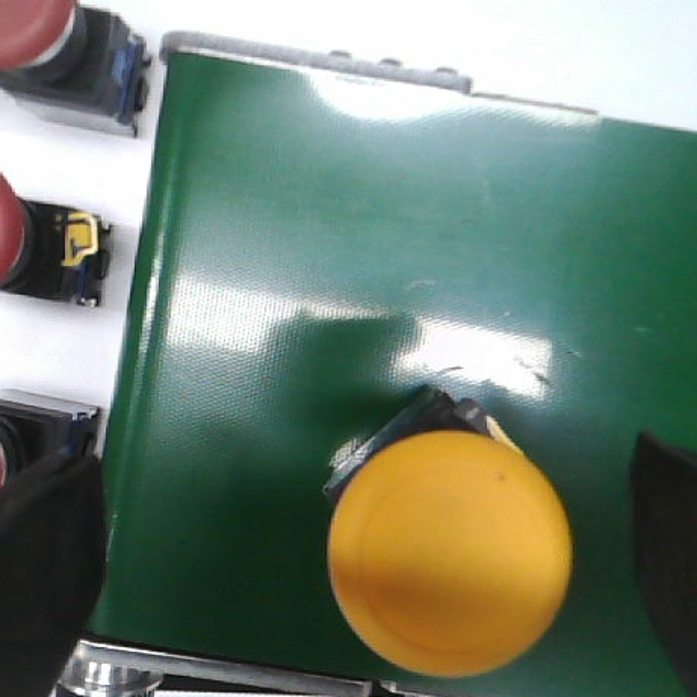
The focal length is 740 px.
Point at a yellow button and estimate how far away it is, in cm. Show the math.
Position in the image: (449, 551)
Endpoints: (449, 431), (449, 676)
Span in the image = 676 − 431 = 245 px
Actual span ≈ 3.5 cm
Depth = focal length × actual span / span in the image = 740 × 3.5 / 245 = 10.6 cm
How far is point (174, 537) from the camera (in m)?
0.188
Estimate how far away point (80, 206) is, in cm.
25.8
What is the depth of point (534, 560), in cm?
10.8
